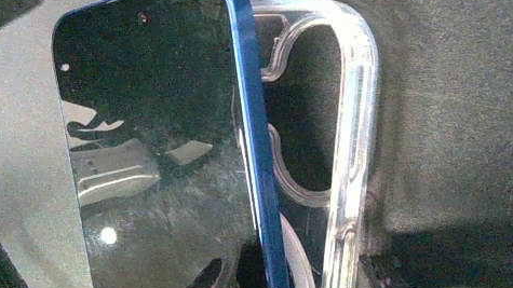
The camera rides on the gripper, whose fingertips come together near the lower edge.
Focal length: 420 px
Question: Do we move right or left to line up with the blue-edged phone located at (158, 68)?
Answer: left

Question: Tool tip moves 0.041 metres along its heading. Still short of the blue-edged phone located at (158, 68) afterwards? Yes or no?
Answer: no

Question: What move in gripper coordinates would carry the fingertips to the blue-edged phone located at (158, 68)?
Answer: left: 0.033 metres, up: 0.042 metres, forward: 0.024 metres

